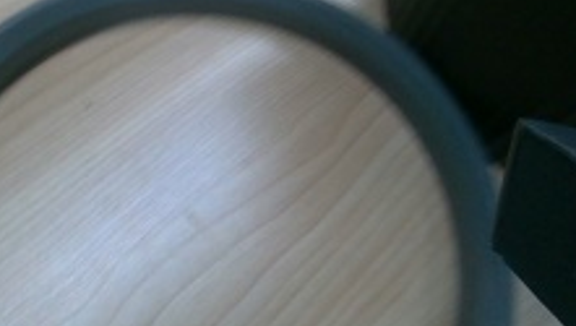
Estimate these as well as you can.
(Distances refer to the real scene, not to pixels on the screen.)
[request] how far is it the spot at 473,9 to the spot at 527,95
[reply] 4.0cm
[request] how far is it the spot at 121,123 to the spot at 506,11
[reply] 16.2cm
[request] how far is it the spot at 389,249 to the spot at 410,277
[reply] 1.4cm
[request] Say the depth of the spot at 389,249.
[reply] 25.4cm
